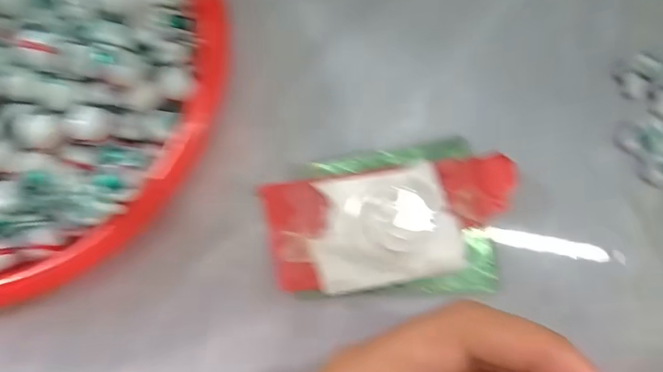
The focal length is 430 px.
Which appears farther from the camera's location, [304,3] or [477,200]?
[304,3]

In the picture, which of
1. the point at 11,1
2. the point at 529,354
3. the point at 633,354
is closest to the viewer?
the point at 529,354

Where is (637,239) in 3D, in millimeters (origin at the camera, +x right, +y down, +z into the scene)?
(134, 24, 189)

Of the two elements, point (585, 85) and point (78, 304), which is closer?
point (78, 304)

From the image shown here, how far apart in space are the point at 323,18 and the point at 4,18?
0.13 m

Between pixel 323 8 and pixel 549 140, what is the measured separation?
0.12m

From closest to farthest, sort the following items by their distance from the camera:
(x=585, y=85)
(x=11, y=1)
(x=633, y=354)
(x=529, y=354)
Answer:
(x=529, y=354)
(x=11, y=1)
(x=633, y=354)
(x=585, y=85)

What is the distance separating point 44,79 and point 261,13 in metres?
0.10

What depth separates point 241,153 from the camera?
0.19 m

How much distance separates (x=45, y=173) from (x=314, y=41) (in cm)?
12.6

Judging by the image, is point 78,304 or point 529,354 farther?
point 78,304

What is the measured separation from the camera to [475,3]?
20.8 centimetres

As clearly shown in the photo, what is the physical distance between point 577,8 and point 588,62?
0.092 ft

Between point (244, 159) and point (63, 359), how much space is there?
112 millimetres

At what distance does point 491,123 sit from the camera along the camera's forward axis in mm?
200

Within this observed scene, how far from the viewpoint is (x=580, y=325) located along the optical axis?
0.589 feet

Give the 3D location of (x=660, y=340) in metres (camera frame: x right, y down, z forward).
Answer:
(0.139, 0.065, 0.181)

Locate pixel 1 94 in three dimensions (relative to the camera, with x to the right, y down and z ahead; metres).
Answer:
(-0.116, -0.032, 0.151)

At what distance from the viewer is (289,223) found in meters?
0.18

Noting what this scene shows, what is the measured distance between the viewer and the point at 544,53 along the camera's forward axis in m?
0.21

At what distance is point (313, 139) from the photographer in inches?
7.81

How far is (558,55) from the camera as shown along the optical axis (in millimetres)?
206

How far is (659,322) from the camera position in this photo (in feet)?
0.60
